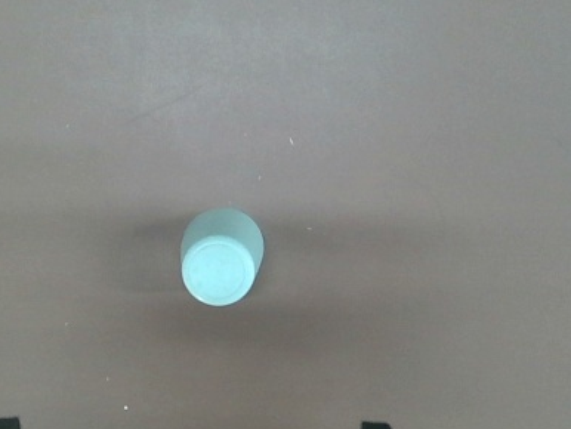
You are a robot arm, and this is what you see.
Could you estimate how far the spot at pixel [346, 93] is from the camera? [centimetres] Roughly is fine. The photo places the spot at pixel [346, 93] at a depth of 51 cm.
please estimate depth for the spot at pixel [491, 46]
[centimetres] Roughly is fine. The spot at pixel [491, 46] lies at roughly 51 cm from the camera.
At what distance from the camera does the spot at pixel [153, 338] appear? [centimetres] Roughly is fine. The distance between the camera and the spot at pixel [153, 338] comes out to 53 cm.
